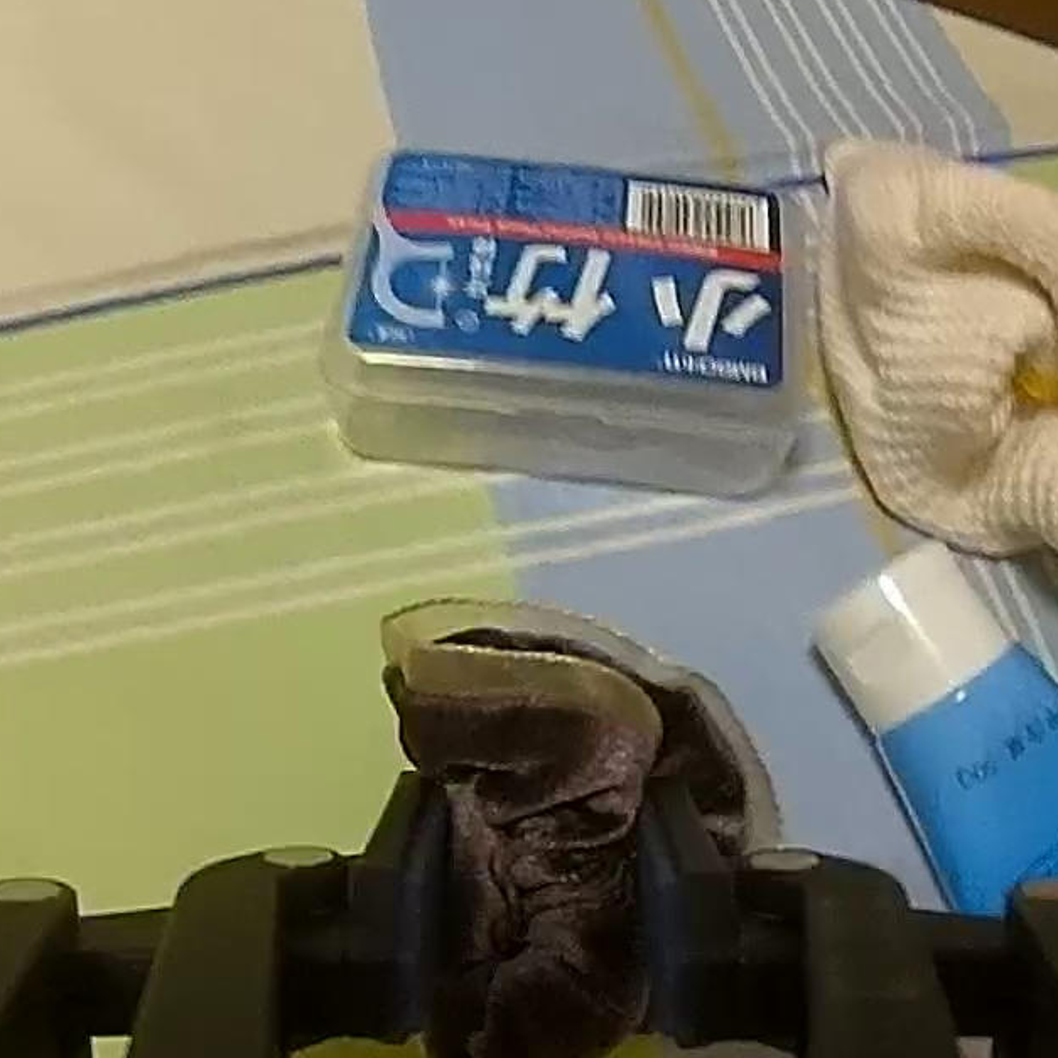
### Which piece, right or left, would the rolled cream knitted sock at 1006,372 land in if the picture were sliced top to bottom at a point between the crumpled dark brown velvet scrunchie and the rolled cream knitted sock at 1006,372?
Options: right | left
right

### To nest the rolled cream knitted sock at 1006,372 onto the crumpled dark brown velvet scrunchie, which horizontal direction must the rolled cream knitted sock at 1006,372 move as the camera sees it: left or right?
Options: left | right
left

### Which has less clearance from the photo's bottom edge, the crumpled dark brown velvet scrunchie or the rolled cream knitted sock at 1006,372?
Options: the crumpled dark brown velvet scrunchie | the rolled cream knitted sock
the crumpled dark brown velvet scrunchie

